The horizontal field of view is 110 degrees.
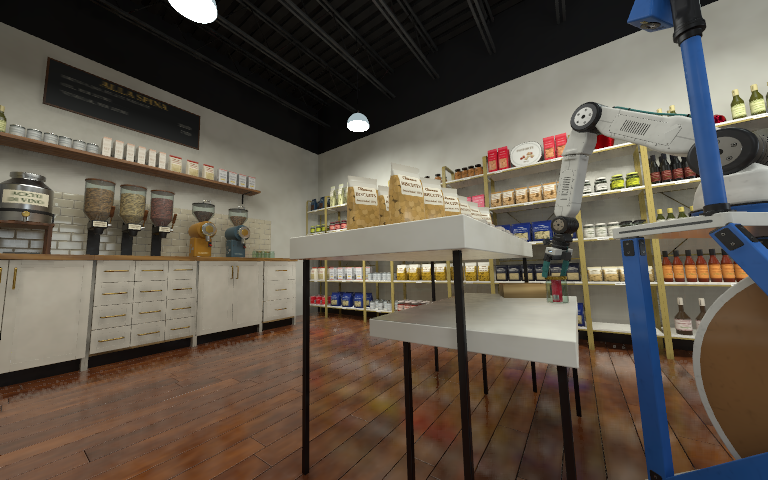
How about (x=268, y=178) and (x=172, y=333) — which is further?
(x=268, y=178)

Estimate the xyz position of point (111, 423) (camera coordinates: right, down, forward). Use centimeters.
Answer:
(-135.7, 91.4, 134.9)

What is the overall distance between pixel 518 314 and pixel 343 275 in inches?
130.48

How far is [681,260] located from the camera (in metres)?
2.274

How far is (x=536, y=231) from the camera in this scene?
8.607 ft

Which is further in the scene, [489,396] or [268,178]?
[268,178]

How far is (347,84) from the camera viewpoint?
14.433 ft

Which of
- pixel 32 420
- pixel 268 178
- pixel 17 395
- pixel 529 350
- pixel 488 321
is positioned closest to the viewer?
pixel 529 350

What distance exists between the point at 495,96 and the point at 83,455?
424.9 centimetres

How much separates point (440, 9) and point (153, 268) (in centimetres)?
413.6

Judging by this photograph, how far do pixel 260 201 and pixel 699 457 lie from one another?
451.1cm

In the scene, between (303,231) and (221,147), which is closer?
(221,147)

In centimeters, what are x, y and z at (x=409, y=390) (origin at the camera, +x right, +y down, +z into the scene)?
(8.3, 48.8, 87.8)

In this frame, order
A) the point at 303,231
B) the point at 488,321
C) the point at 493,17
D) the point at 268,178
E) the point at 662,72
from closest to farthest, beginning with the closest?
1. the point at 488,321
2. the point at 662,72
3. the point at 493,17
4. the point at 268,178
5. the point at 303,231

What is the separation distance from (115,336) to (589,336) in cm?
398.6

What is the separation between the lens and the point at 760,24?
211.7 centimetres

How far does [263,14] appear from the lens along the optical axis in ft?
10.375

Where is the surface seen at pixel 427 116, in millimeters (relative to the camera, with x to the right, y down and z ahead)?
(607, -1723, 3780)

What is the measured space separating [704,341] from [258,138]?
4722 mm

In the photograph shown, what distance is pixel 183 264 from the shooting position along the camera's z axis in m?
2.680

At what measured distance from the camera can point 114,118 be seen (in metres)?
2.792

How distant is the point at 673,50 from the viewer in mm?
2391

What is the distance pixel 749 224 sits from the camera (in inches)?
22.01
